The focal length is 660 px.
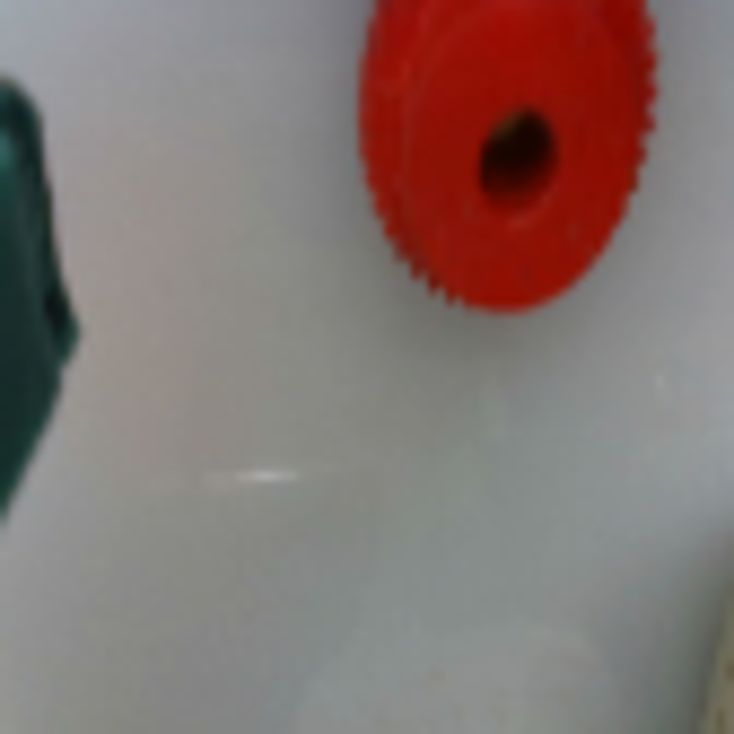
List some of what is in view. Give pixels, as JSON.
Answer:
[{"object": "bright red gear", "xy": [511, 152]}]

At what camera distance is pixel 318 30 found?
230mm

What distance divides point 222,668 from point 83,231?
0.19 metres

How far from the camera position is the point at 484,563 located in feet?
1.01

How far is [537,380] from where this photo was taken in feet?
0.98

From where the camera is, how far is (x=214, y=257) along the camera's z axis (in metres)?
0.24

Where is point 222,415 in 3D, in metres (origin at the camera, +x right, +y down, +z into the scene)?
(-0.056, 0.018, 0.249)

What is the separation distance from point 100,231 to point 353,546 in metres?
0.17

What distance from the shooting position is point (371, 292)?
10.66 inches

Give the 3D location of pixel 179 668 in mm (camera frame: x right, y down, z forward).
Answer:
(-81, 128, 260)

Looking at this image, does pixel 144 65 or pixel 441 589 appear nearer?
pixel 144 65

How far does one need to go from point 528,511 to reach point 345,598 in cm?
9.7

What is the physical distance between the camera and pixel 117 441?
23.1 cm

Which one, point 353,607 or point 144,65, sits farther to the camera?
point 353,607

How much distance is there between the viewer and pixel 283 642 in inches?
11.11

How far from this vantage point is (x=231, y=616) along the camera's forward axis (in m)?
0.27

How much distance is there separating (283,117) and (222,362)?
3.74 inches
